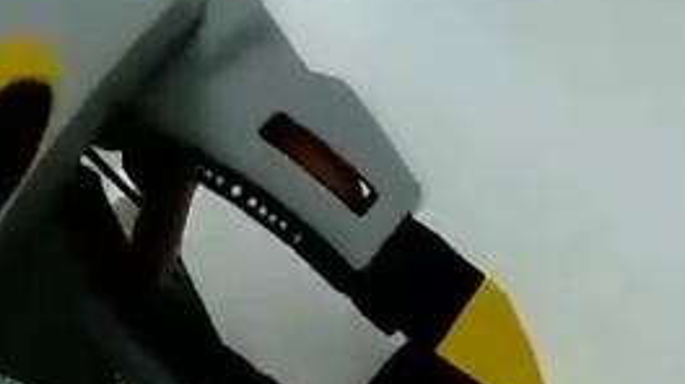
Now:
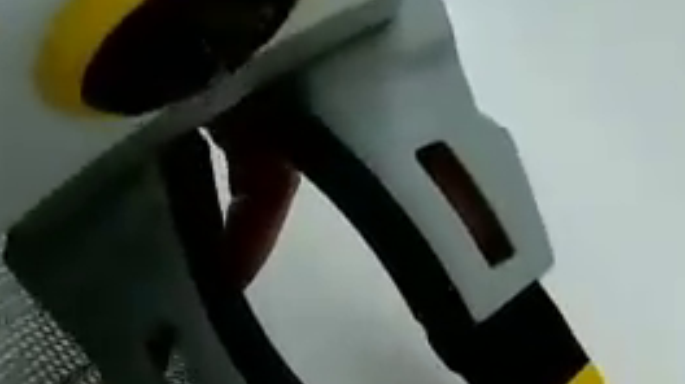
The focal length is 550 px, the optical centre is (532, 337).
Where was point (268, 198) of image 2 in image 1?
[165, 196]
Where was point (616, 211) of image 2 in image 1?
[521, 123]
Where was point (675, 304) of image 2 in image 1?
[592, 195]
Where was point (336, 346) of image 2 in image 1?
[288, 319]
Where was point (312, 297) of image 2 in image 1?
[260, 281]
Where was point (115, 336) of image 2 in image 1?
[53, 346]
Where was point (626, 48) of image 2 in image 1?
out of view
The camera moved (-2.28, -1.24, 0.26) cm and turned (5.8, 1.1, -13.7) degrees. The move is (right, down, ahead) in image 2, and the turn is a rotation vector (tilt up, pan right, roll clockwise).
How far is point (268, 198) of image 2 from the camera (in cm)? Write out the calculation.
Match in image 1: (165, 196)
Lens distortion: too large to triangulate
Depth ≈ 10.3 cm
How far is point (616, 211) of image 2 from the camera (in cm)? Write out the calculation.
Match in image 1: (521, 123)
Lens distortion: too large to triangulate
Depth ≈ 20.2 cm
